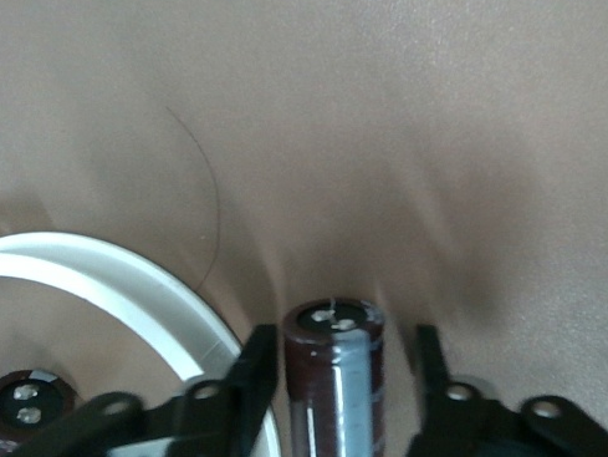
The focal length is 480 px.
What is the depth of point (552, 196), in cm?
13.9
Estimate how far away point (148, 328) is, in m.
0.14
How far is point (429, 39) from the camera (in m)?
0.14
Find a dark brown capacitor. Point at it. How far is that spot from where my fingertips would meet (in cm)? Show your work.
Where the fingertips would meet: pixel (344, 368), depth ~ 16.4 cm
Dark brown capacitor: pixel (333, 386), depth ~ 12.8 cm
Ahead = object depth - fingertip depth = 12.8 - 16.4 = -3.6 cm
Right of the fingertips ~ -0.1 cm
Down from the fingertips ~ -0.9 cm
Straight-line distance = sqrt(ahead**2 + right**2 + down**2) = sqrt((-3.6)**2 + (-0.1)**2 + (-0.9)**2) = 3.7 cm
